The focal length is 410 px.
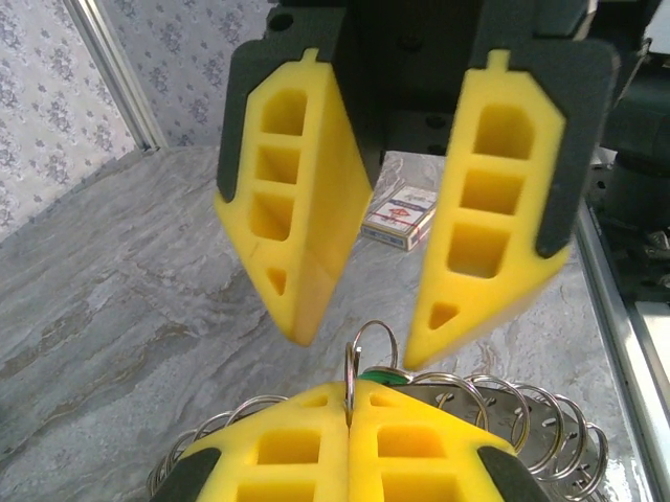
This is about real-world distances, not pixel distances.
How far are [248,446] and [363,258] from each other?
13.67 inches

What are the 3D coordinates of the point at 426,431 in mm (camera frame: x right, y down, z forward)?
(15, 31, 70)

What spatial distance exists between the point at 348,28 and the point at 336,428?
8.7 centimetres

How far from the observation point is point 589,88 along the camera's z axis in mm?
73

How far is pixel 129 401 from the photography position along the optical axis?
1.062 ft

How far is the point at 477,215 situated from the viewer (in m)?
0.078

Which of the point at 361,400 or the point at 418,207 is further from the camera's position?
the point at 418,207

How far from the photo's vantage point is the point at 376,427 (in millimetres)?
70

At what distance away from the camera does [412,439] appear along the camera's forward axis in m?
0.072

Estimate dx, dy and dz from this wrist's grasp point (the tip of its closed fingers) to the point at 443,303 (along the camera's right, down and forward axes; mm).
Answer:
(19, -25, -12)

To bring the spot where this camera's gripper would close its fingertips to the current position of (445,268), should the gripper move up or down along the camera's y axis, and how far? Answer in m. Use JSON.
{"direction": "up", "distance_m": 0.032}

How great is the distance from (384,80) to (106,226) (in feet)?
1.788

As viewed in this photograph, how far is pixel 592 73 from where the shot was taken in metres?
0.073

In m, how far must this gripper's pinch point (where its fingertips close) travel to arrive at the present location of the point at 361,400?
0.015

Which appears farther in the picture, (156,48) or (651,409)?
(156,48)

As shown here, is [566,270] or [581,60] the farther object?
[566,270]

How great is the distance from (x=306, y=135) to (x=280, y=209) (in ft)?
0.059

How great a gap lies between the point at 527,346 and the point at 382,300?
120 mm

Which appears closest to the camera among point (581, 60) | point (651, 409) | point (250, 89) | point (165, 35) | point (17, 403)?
point (581, 60)

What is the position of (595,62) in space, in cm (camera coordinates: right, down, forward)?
(4.6, -3.4, 7.3)

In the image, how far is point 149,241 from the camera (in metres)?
0.504

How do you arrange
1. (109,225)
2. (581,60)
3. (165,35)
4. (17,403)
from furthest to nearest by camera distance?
(165,35), (109,225), (17,403), (581,60)

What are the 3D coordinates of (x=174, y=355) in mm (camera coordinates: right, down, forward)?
(-143, 89, 353)

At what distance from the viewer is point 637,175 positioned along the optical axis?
33.3 cm

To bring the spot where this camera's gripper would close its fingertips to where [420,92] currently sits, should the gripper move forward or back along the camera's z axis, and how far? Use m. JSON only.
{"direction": "forward", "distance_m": 0.026}

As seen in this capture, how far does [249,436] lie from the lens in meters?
0.068
